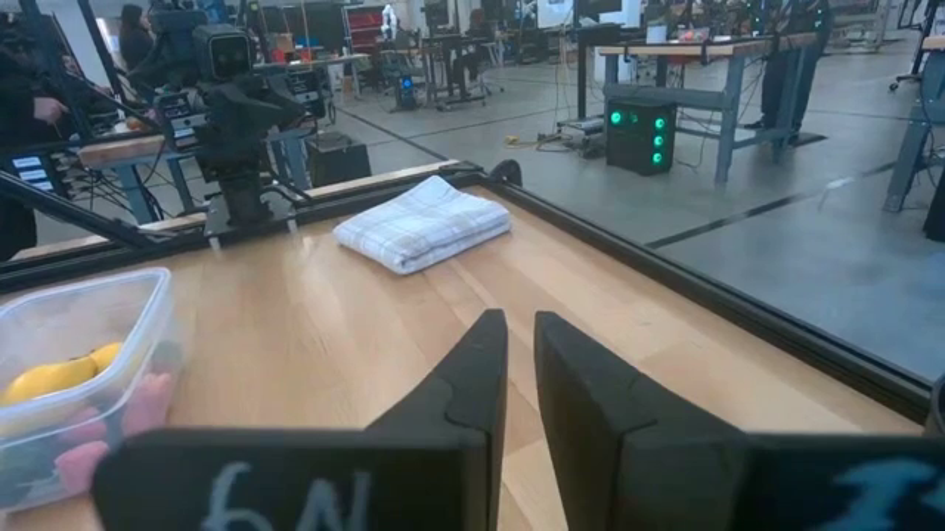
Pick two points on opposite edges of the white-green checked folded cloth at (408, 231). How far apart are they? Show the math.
Real span ≈ 16.4 cm
Opposite edges: (359, 253), (483, 198)
Span in pixels = √((483 - 359)² + (253 - 198)²) = 136 px
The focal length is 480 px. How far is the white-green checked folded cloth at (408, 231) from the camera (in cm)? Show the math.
Depth = focal length · real span / span in pixels = 480 · 16.4 / 136 = 57.9 cm
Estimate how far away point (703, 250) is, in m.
2.327
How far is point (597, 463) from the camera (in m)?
0.064
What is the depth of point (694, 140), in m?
3.873
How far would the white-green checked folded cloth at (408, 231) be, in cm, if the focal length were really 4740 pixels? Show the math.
Depth = focal length · real span / span in pixels = 4740 · 16.4 / 136 = 571.6 cm
